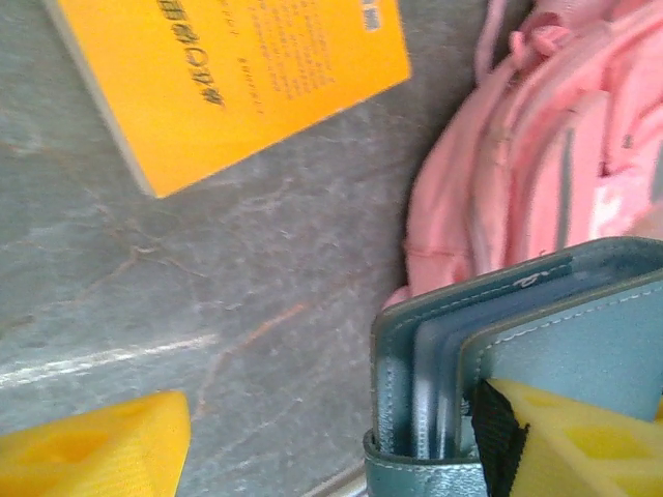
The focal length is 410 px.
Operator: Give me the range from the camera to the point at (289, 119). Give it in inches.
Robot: 9.5 in
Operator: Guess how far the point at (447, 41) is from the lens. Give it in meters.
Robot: 0.356 m
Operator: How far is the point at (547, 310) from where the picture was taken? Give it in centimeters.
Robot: 9.3 cm
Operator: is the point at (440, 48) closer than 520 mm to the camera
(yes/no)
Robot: Yes
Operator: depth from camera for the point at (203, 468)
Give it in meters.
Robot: 0.285 m
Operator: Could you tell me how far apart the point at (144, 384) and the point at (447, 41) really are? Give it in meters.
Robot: 0.358 m
